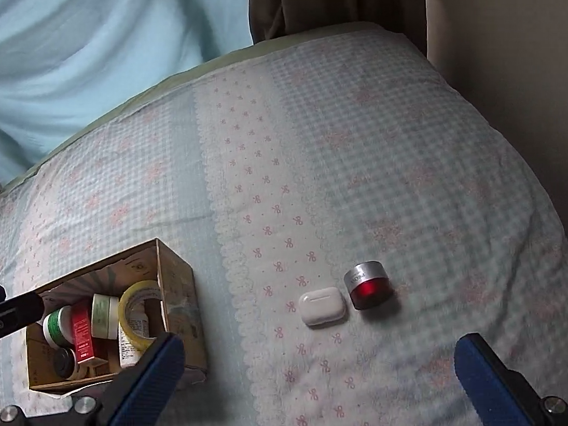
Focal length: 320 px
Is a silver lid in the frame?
yes
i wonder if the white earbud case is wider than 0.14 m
no
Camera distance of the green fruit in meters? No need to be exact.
not in view
